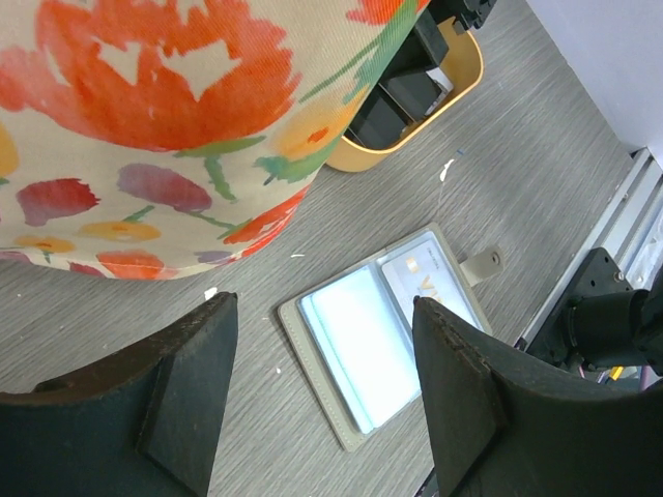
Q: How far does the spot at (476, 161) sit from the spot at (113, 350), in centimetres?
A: 33.5
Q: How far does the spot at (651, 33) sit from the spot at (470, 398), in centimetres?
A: 59.2
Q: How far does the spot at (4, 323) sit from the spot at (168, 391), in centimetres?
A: 18.8
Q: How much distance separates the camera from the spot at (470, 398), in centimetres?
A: 8.8
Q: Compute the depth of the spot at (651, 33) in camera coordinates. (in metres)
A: 0.497
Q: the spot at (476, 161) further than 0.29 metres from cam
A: Yes.
